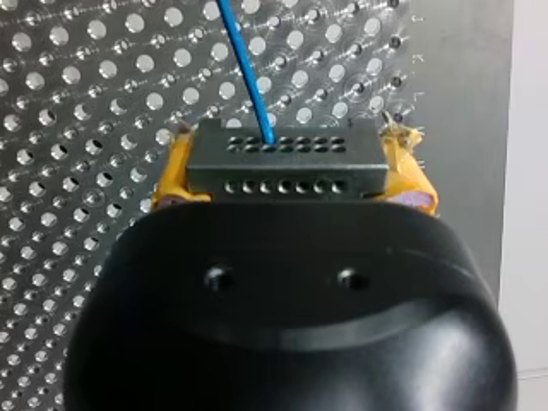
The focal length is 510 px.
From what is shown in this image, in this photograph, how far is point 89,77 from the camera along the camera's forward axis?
0.903 feet

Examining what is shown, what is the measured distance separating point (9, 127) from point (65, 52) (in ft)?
0.184

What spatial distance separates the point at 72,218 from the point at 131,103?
0.082 m

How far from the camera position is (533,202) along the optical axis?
0.945m

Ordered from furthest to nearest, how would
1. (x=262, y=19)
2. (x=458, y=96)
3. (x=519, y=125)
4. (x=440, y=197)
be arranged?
(x=519, y=125)
(x=440, y=197)
(x=458, y=96)
(x=262, y=19)

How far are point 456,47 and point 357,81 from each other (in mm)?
54

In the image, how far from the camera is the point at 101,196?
11.97 inches

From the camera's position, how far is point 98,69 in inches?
10.78

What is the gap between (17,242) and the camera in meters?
0.316

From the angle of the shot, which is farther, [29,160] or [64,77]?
[29,160]

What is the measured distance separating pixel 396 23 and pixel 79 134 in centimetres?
18.2

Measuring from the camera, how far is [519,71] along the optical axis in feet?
2.674

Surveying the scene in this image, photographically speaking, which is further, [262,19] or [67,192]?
[67,192]

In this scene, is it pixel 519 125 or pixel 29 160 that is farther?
pixel 519 125

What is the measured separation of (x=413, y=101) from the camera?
0.939 feet

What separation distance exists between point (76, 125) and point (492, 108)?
0.232 metres

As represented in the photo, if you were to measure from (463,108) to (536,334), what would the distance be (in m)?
0.978

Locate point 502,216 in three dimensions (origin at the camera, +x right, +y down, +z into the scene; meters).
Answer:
(0.141, 0.007, 0.319)

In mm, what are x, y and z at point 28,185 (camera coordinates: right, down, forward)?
(-144, -12, 301)

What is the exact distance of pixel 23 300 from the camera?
33.5 centimetres

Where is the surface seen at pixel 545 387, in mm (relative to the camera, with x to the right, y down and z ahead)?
(630, 424, 1199)

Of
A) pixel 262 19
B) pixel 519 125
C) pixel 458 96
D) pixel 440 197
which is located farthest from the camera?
pixel 519 125

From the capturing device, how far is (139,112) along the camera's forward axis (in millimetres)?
284
